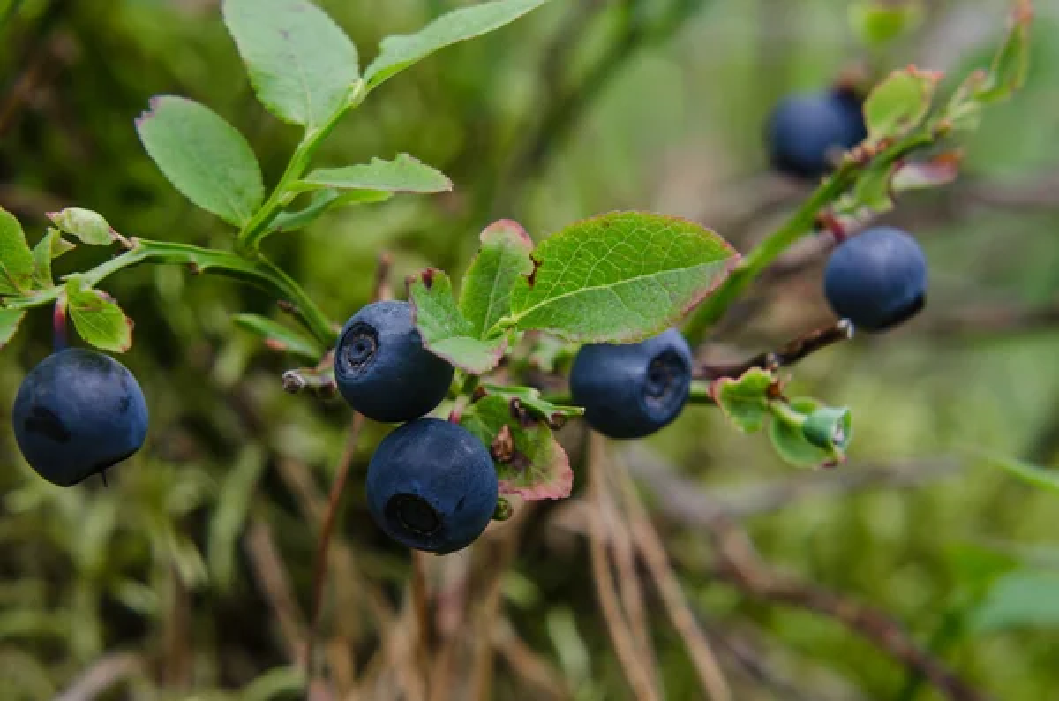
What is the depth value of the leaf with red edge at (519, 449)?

I'd estimate 0.107 m.

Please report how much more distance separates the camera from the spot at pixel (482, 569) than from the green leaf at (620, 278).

The spot at pixel (482, 569) sits 0.070 m further back.

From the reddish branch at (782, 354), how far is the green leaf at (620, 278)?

The distance is about 0.021 m.

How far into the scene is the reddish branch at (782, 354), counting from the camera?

0.120 m, roughly.

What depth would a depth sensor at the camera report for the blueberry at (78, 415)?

Maybe 0.101 m.

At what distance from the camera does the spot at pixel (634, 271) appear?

0.104 m or so.

